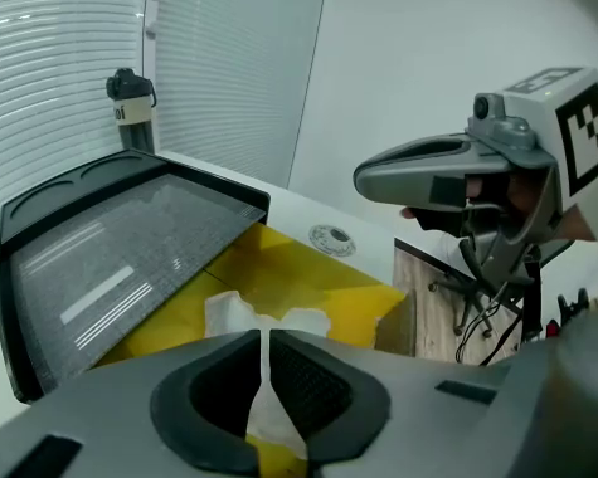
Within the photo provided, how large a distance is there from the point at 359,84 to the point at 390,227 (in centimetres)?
98.6

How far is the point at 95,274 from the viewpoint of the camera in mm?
75

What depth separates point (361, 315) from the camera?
0.165 meters

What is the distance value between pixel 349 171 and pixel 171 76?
115.3 cm

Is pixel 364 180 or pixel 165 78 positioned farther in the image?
pixel 165 78

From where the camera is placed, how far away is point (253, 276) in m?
0.176

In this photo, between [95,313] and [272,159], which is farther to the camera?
[272,159]

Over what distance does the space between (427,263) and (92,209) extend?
182.9cm

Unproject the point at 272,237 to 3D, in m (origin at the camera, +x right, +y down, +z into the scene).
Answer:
(-0.023, -0.002, 0.164)

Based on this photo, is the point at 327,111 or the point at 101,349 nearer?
the point at 101,349

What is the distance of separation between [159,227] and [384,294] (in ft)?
0.624

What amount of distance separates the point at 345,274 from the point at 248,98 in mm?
802

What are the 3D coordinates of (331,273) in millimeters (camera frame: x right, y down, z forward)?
(29, 30, 165)

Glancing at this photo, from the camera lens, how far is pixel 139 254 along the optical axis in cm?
9.7

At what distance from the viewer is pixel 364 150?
1.172 m

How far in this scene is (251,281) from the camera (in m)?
0.171

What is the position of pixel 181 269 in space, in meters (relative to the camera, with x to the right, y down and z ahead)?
(-0.069, 0.019, 0.099)

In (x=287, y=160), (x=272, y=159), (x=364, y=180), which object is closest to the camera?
(x=364, y=180)

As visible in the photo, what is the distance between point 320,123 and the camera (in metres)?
1.152

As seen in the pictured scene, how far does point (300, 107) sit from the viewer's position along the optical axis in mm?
1071

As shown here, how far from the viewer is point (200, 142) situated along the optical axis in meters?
0.537

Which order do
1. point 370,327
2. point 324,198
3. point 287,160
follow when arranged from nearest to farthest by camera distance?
1. point 370,327
2. point 287,160
3. point 324,198

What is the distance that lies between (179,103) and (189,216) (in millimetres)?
508
